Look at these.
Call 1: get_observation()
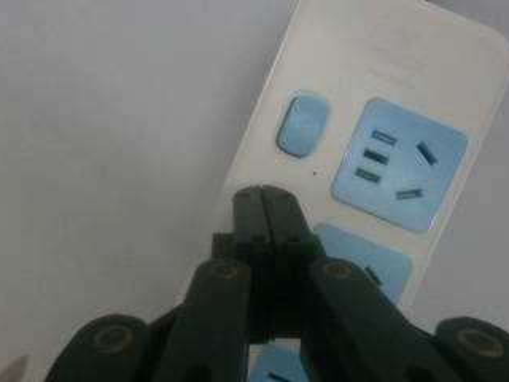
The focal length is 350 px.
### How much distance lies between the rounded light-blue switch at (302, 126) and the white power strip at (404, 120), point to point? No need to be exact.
32mm

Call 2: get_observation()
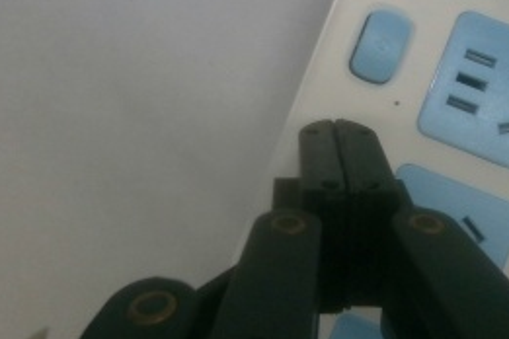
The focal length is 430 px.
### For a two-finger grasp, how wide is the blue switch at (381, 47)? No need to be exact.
12mm

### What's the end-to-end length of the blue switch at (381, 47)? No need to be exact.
20mm

